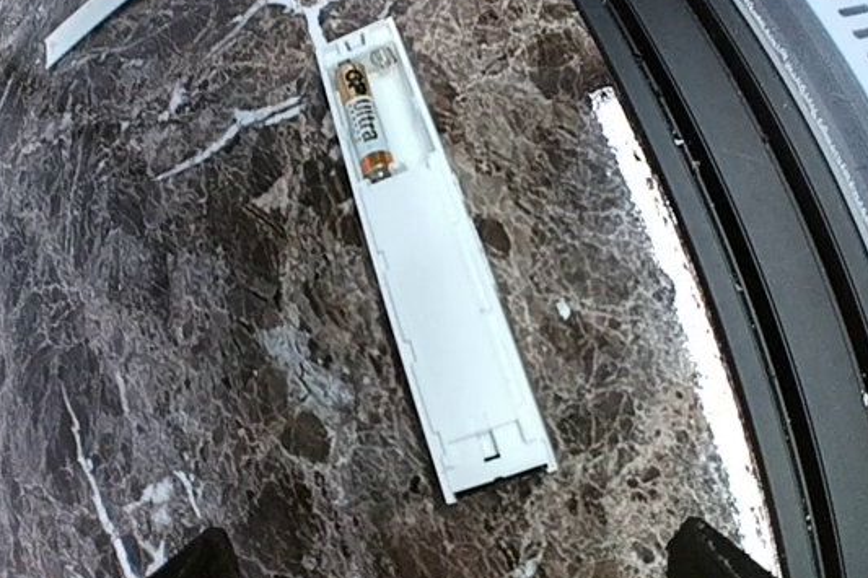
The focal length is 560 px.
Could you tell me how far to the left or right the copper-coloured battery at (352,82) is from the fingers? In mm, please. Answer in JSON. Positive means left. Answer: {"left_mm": 32}
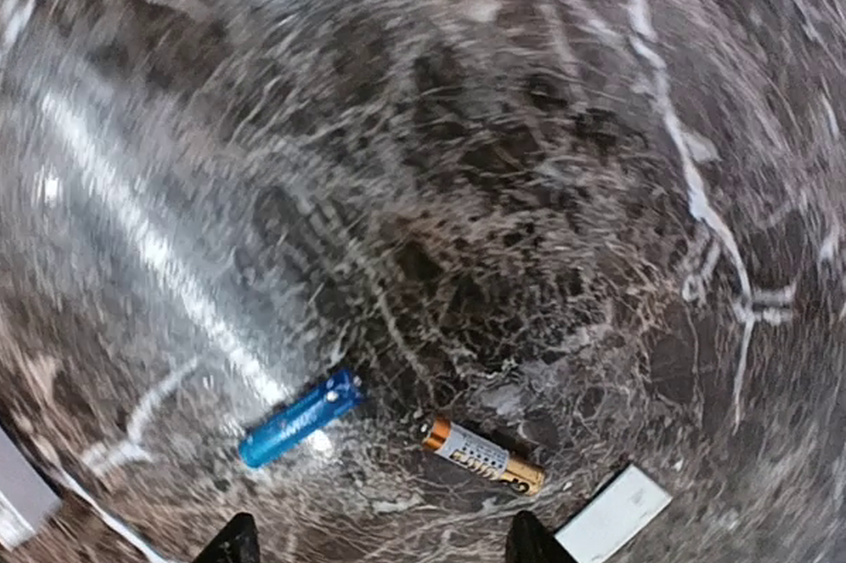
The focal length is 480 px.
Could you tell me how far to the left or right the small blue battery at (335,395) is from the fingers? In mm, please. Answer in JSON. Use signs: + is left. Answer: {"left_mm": 13}
